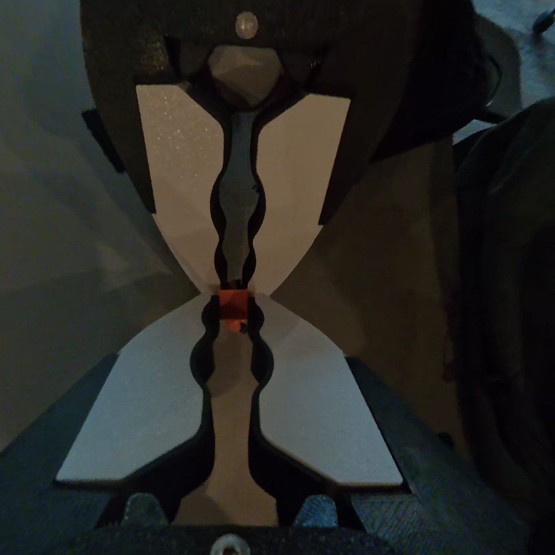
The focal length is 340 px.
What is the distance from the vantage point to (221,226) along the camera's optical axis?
0.137 metres

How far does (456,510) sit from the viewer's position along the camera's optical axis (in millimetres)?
58

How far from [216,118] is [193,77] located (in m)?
0.016

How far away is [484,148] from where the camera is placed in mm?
312

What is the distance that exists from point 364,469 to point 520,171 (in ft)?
0.796

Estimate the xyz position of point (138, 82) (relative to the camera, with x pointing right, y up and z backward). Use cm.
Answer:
(-4.2, 5.7, -10.4)

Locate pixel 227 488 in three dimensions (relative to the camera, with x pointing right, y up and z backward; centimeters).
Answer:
(-2.8, -11.7, -16.9)

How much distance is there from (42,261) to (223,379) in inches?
4.30

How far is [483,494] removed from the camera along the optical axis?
62 mm

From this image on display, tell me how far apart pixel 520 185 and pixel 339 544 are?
0.833 ft

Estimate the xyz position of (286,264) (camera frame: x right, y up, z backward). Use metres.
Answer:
(0.002, 0.004, -0.141)

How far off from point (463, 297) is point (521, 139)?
115mm

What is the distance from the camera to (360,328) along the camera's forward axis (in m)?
0.226

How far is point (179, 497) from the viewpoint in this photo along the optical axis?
0.066 m

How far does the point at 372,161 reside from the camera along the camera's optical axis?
248mm

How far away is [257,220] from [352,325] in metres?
0.116

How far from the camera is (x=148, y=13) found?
9.4 cm

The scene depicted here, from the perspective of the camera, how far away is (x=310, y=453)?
6.5cm
